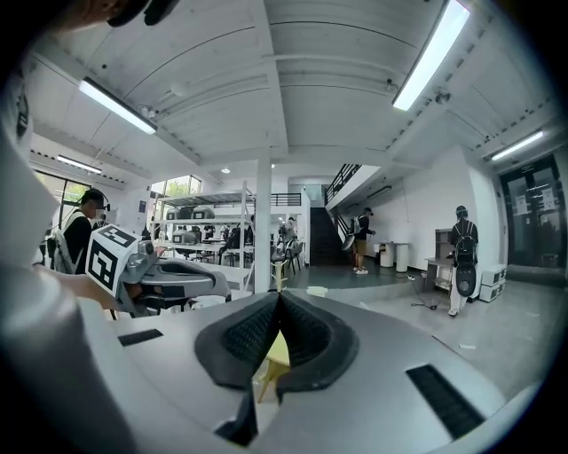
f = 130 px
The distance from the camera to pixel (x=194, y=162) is 2.33 meters.
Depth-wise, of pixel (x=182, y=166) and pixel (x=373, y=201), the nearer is pixel (x=182, y=166).
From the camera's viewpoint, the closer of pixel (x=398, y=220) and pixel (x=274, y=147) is pixel (x=274, y=147).
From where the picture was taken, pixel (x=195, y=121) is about 1.48 meters away.
